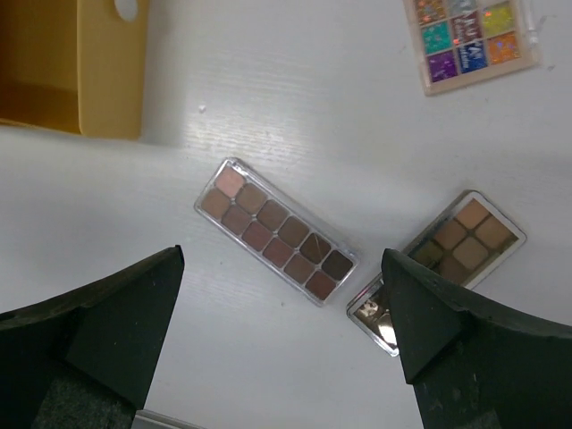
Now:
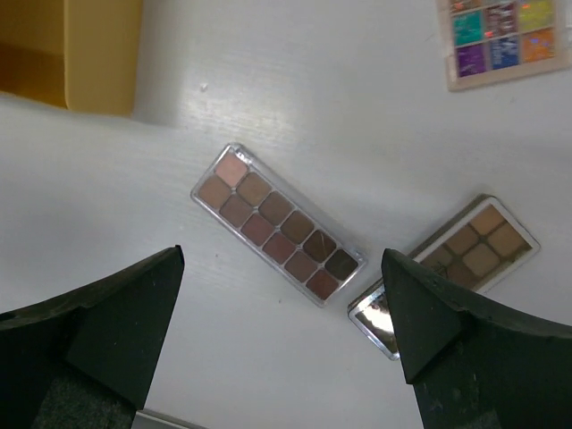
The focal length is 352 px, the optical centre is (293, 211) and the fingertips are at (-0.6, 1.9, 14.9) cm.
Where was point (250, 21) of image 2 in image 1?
[241, 48]
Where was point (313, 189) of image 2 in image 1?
[306, 195]
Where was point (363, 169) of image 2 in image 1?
[351, 173]
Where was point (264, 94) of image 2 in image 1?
[256, 111]
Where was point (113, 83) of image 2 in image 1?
[121, 110]
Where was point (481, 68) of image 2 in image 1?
[452, 72]
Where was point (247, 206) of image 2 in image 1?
[246, 215]
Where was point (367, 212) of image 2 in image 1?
[358, 213]
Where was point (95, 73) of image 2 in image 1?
[104, 102]
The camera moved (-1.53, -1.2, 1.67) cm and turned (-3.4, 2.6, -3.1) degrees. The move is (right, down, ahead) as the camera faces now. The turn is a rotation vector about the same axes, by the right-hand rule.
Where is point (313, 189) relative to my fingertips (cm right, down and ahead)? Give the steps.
Match in image 1: (306, 195)
Lens distortion: small
Corrected for the turn = (306, 195) rotated by (3.4, -2.6, 3.1) degrees = (291, 174)
Shift in x = 291 − 313 = -22 px
Pixels from centre = 291 − 293 = -2 px
Depth = (focal length × move right − pixels from centre × move ahead) / shift = (352 × (-1.53) − (-2) × 1.67) / (-22) = (-538.56 − (-3.34)) / (-22) = -535.22 / (-22) = 24.3 cm
Right of the camera = (x − centre x) × depth / focal length = (313 − 293) × 24.3 / 352 = 1.4 cm
Down from the camera = (y − centre y) × depth / focal length = (189 − 211) × 24.3 / 352 = -1.5 cm
Offset = (right, down, depth) − fingertips = (1.4, -1.5, 24.3) − (-0.6, 1.9, 14.9) = (2.0, -3.4, 9.4) cm
Between the fingers? no
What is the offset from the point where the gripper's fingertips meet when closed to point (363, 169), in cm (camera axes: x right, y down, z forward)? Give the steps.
Match in image 1: (351, 173)
Lens distortion: small
Corrected for the turn = (351, 173) rotated by (3.4, -2.6, 3.1) degrees = (338, 155)
Shift in x = 338 − 363 = -25 px
Pixels from centre = 338 − 293 = 45 px
Depth = (focal length × move right − pixels from centre × move ahead) / shift = (352 × (-1.53) − 45 × 1.67) / (-25) = (-538.56 − 75.15) / (-25) = -613.71 / (-25) = 24.5 cm
Right of the camera = (x − centre x) × depth / focal length = (363 − 293) × 24.5 / 352 = 4.9 cm
Down from the camera = (y − centre y) × depth / focal length = (169 − 211) × 24.5 / 352 = -2.9 cm
Offset = (right, down, depth) − fingertips = (4.9, -2.9, 24.5) − (-0.6, 1.9, 14.9) = (5.5, -4.8, 9.6) cm
Between the fingers? no
